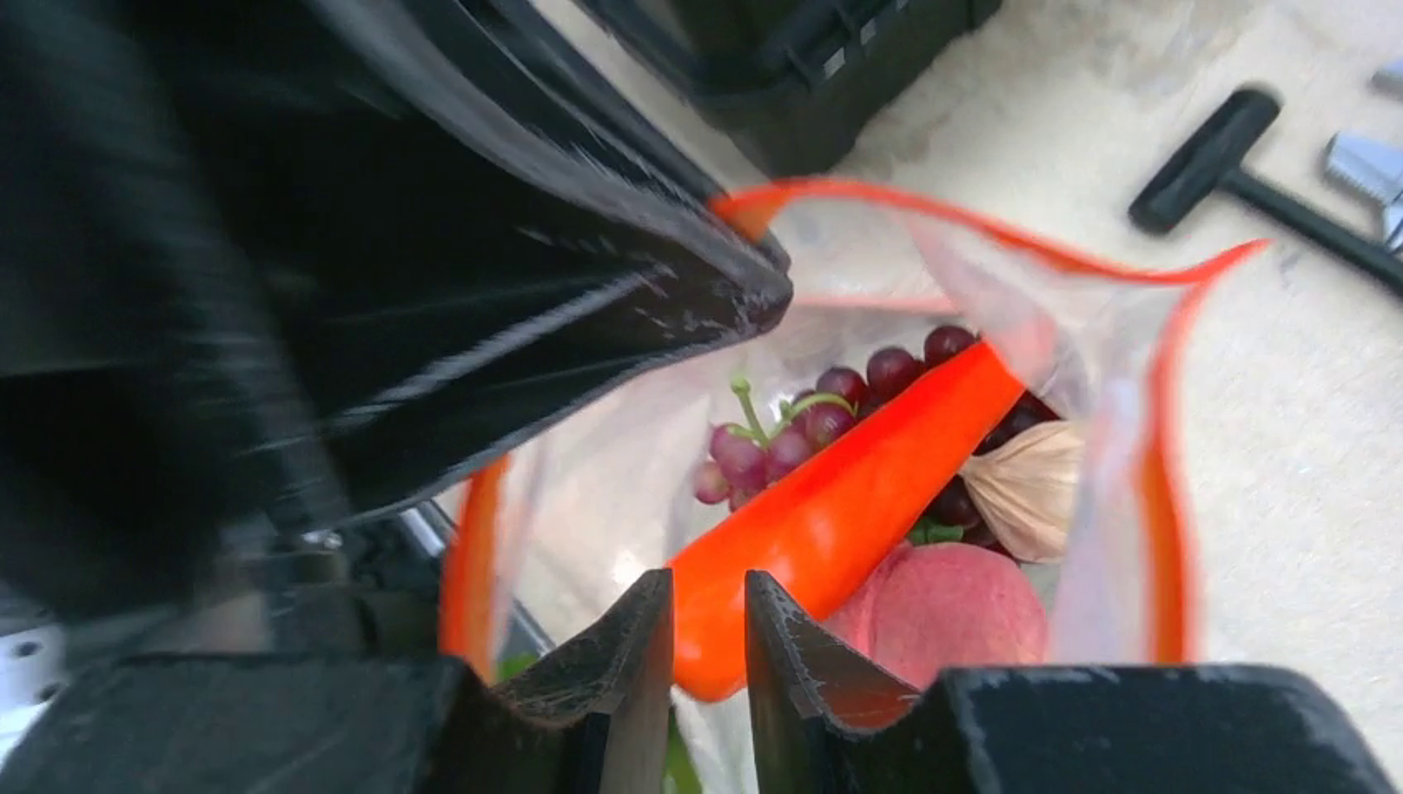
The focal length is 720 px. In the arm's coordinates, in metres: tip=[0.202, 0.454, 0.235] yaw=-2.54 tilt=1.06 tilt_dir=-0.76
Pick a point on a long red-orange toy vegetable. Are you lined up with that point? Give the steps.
Long red-orange toy vegetable: pixel (781, 525)
Where the gripper would land if lowered vertically: (864, 601)
Gap right in the picture ~ 0.003 m
Gap up in the picture ~ 0.017 m
Picture right, in the arm's axes = (cos(yaw), sin(yaw)) = (cos(-2.54), sin(-2.54)) = (-0.824, -0.566)
Picture up, in the arm's axes = (-sin(yaw), cos(yaw)) = (0.566, -0.824)
Move = gap right * picture right + gap up * picture up = 0.003 * (-0.824, -0.566) + 0.017 * (0.566, -0.824) = (0.007, -0.016) m
Goal = tip + move = (0.202, 0.454) + (0.007, -0.016) = (0.209, 0.438) m
Distance to move = sqrt(0.007**2 + (-0.016)**2) = 0.017 m
Lined up (within 0.02 m)? 0.017 < 0.02, so yes
